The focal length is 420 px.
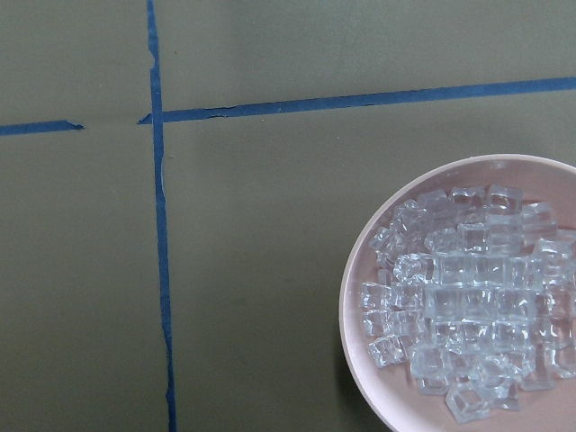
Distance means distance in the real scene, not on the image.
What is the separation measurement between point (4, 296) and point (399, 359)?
380mm

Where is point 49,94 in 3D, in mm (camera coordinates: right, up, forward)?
(-232, 117, 401)

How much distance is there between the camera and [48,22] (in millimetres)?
400

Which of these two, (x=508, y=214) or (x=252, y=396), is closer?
(x=508, y=214)

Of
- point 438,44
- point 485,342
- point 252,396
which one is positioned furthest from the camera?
point 252,396

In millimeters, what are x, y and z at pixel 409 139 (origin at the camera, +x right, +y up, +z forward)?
(104, 65, 359)

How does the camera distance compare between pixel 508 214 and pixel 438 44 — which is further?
pixel 438 44

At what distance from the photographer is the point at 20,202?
0.407 meters

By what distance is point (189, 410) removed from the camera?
39.0 cm

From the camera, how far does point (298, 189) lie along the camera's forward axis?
1.222 feet

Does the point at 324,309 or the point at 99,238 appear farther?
the point at 99,238

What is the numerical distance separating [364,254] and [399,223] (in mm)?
35

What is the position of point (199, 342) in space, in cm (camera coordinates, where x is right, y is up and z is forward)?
(-8.3, -11.9, 38.7)

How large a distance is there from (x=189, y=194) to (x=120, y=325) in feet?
0.467

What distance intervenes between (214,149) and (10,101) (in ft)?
0.698

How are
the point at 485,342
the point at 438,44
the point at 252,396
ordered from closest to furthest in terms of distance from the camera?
the point at 485,342 < the point at 438,44 < the point at 252,396

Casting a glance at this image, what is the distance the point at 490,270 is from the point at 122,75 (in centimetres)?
35.9

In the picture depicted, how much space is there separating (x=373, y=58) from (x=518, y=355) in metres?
0.263

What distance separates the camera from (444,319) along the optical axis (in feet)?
1.015

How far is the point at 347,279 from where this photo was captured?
0.272m

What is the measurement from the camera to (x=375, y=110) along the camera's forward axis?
14.27 inches

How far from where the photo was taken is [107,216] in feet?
1.299

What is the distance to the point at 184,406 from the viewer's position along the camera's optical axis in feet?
1.280
